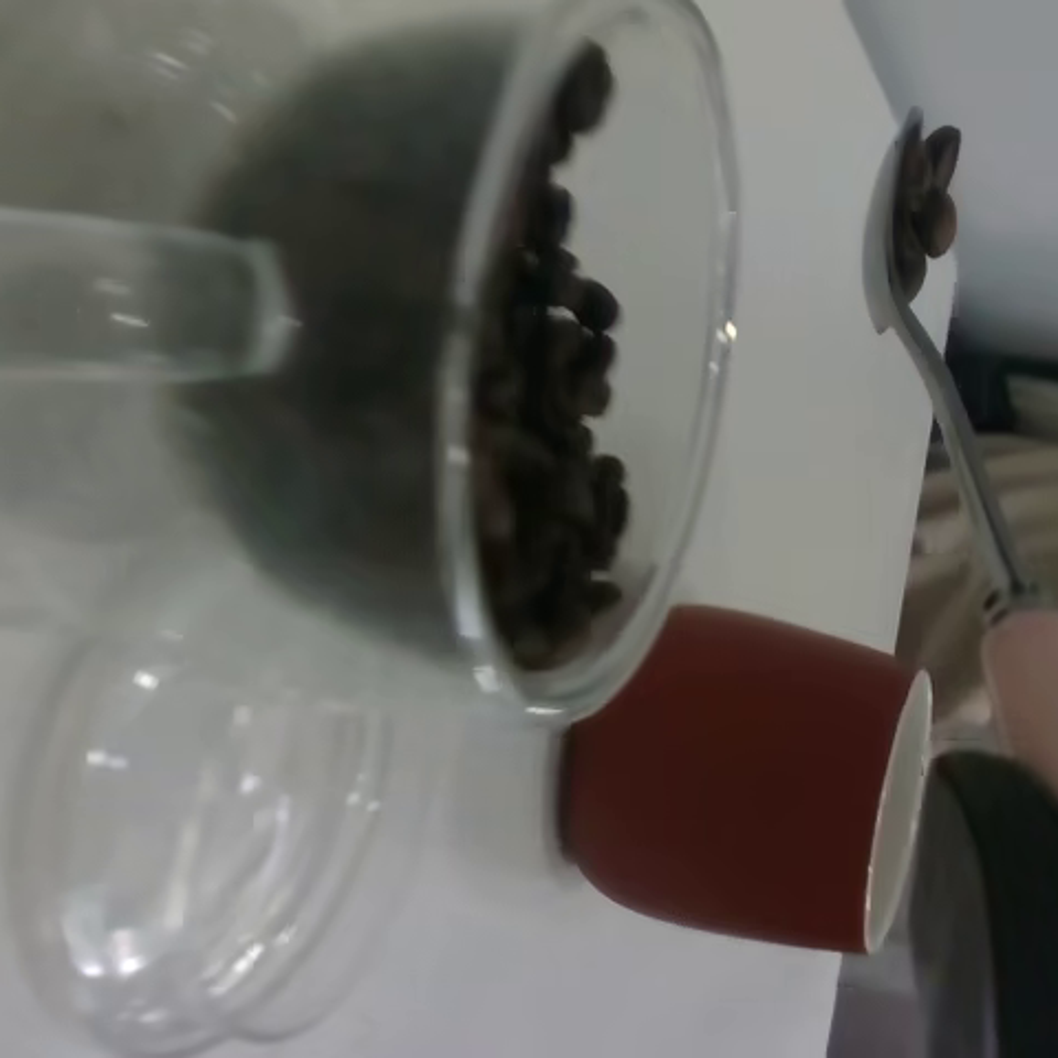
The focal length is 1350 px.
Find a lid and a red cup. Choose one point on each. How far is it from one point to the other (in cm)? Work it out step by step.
Lid: at (214, 821), depth ≈ 23.8 cm
Red cup: at (743, 792), depth ≈ 35.4 cm
Gap in the image plane ≈ 11.1 cm
Depth gap = 35.4 - 23.8 = 11.6 cm
Total distance = √(gap in the image plane² + depth gap²) = √(11.1² + 11.6²) = 16.1 cm
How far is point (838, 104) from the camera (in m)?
0.564
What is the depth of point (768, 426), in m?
0.538
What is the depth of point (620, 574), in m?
0.182
